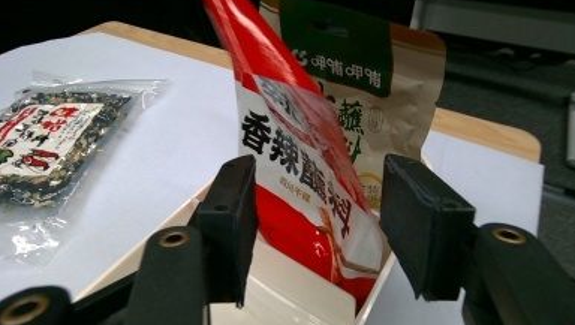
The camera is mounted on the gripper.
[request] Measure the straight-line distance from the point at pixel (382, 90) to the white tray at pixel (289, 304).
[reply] 15 centimetres
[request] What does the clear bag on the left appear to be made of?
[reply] It appears to be made of transparent plastic.
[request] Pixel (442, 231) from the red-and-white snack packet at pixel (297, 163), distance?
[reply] 13 centimetres
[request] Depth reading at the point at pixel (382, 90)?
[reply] 18 centimetres
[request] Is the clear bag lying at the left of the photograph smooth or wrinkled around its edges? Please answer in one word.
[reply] Wrinkled
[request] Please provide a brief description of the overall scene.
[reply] Several food packets with Chinese lettering are shown on a table with a white covering. A red packet and a beige and green pouch stand upright in a pale container, while a clear bag with dark, speckled contents lies to the left. The dark jaws of a gripper extend into the foreground.
